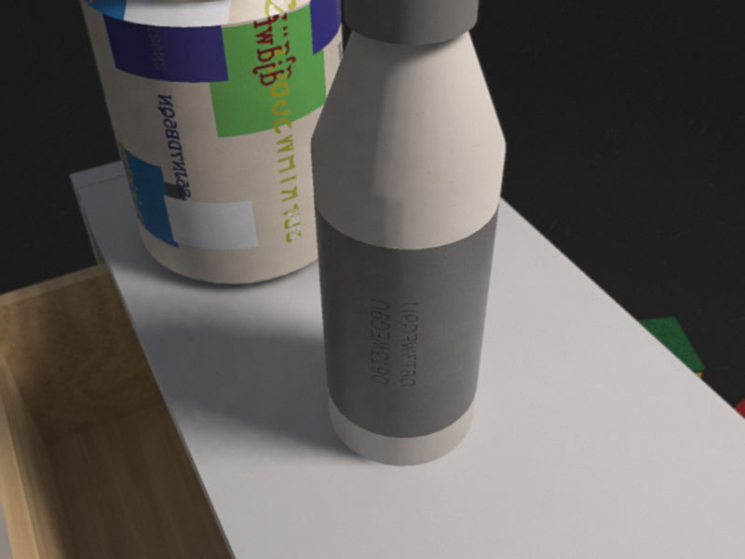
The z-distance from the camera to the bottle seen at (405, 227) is 7.5 inches.
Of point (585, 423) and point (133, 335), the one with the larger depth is point (133, 335).
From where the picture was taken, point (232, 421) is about 10.6 inches away.
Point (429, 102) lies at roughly 6.9 inches from the camera.
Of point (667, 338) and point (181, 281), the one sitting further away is point (667, 338).
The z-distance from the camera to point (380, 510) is 9.6 inches.
